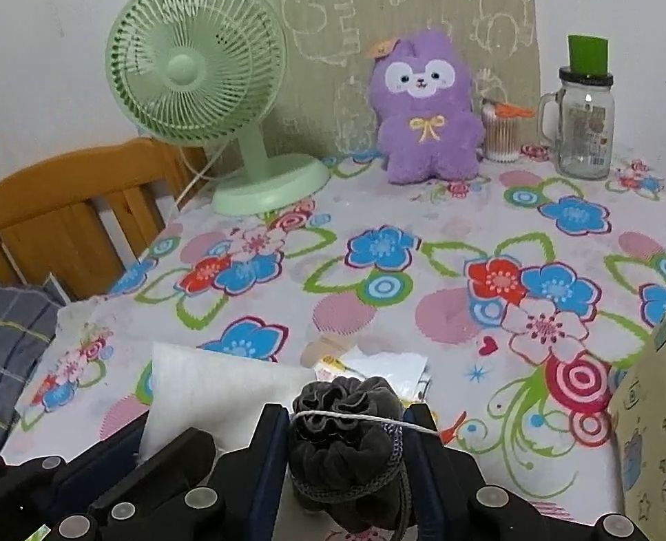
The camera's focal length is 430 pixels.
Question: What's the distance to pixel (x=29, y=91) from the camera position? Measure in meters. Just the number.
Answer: 0.655

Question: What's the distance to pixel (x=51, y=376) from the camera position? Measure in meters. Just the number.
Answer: 0.352

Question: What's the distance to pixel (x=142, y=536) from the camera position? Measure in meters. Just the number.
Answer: 0.065

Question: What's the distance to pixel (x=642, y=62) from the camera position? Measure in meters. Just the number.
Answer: 0.470

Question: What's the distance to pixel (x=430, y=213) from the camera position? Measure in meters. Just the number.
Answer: 0.459

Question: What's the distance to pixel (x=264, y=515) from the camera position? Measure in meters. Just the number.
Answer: 0.078

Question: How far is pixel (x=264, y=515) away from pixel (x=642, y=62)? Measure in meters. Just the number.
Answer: 0.735

